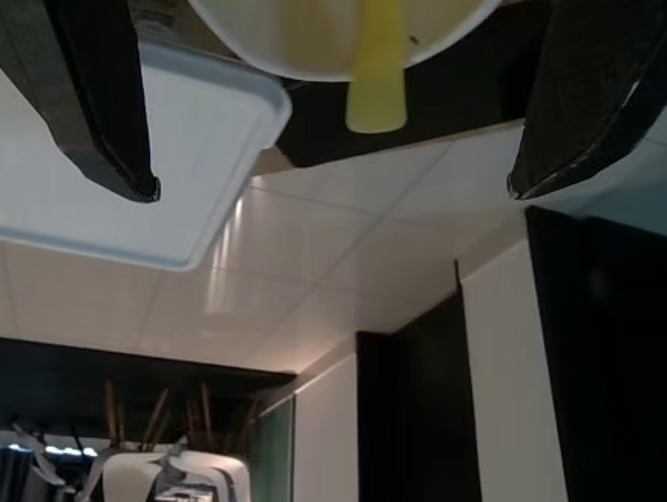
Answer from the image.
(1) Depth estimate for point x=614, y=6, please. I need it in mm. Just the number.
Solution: 79
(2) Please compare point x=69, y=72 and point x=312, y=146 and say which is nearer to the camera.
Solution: point x=69, y=72
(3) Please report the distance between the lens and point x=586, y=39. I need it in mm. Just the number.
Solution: 86
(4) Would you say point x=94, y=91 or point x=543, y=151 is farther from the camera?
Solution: point x=543, y=151
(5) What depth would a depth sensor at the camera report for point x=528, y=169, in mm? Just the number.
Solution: 108
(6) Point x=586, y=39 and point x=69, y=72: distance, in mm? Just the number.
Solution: 68
